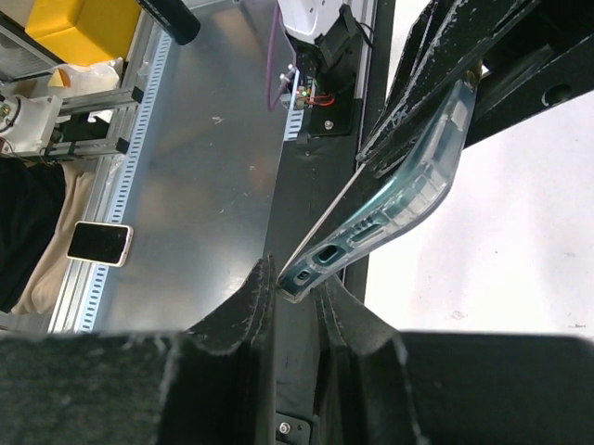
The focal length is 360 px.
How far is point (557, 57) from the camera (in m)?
0.123
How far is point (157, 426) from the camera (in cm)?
2.9
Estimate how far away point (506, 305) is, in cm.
40.8
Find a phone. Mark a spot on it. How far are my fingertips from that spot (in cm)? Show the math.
Where the fingertips would meet: pixel (294, 268), depth ~ 14.9 cm
Phone: pixel (99, 243), depth ~ 67.9 cm
Ahead = object depth - fingertip depth = 67.9 - 14.9 = 53.0 cm
Right of the fingertips ~ -37.5 cm
Down from the fingertips ~ 1.7 cm
Distance = sqrt(ahead**2 + right**2 + down**2) = sqrt(53.0**2 + (-37.5)**2 + 1.7**2) = 64.9 cm
